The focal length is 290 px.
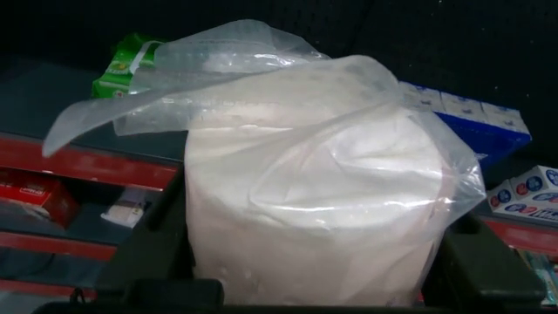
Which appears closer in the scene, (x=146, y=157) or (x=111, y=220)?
(x=146, y=157)

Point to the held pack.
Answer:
[315, 192]

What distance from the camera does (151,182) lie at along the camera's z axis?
0.39m

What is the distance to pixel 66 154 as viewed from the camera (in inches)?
14.49

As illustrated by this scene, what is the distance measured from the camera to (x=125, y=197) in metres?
0.70

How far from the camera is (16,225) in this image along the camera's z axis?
64.1 centimetres

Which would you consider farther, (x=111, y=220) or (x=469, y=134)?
(x=111, y=220)

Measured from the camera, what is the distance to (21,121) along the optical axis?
14.79 inches

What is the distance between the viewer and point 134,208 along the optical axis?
691 millimetres

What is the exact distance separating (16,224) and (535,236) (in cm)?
103.7

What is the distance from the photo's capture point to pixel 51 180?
0.62 metres

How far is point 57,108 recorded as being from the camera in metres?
0.40

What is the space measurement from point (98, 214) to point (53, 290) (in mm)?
466

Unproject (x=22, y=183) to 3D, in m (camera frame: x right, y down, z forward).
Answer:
(-0.541, 0.057, 0.599)

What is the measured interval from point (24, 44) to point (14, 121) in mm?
152

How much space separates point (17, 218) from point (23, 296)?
51.5 centimetres

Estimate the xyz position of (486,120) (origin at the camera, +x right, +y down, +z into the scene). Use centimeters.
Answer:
(25.2, -4.3, 33.9)
